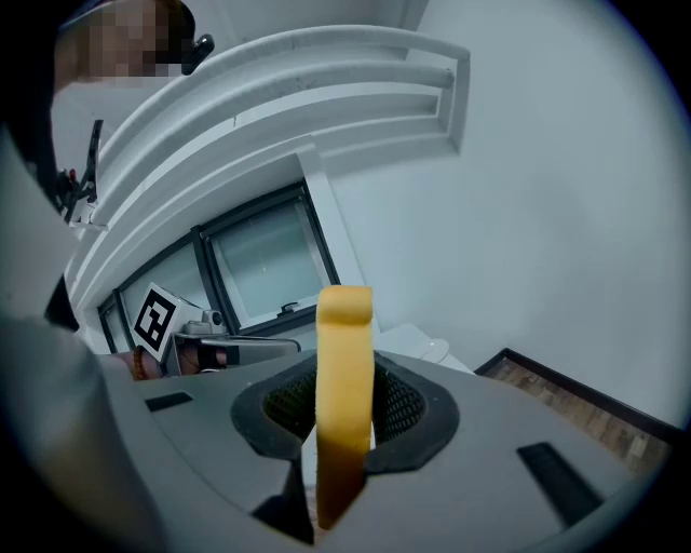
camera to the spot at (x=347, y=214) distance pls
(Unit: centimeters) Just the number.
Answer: 79.7
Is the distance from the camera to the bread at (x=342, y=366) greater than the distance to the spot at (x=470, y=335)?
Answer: No
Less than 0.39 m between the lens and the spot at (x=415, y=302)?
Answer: No
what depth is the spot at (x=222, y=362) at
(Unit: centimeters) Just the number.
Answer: 14.6
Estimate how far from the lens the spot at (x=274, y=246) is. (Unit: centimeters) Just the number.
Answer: 106.6
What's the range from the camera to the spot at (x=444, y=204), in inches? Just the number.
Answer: 32.1
